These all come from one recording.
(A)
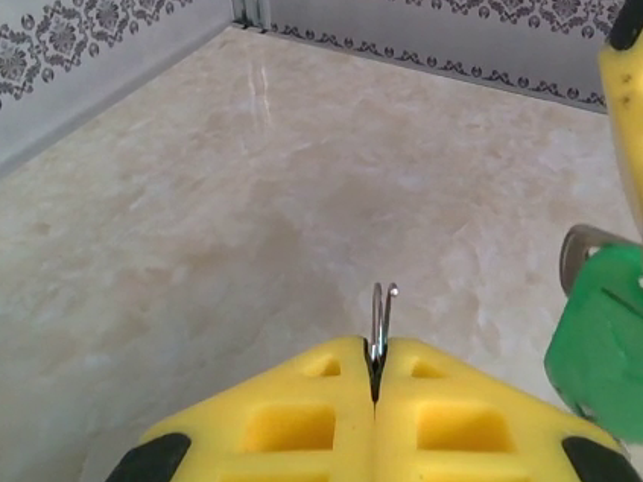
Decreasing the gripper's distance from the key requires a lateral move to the right.
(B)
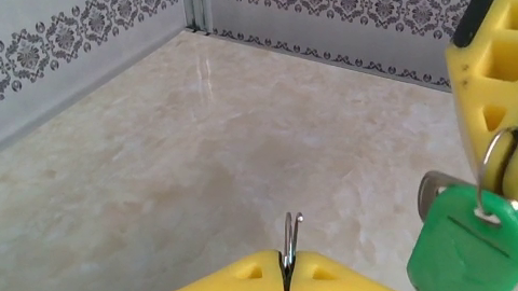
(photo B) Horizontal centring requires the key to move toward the left.
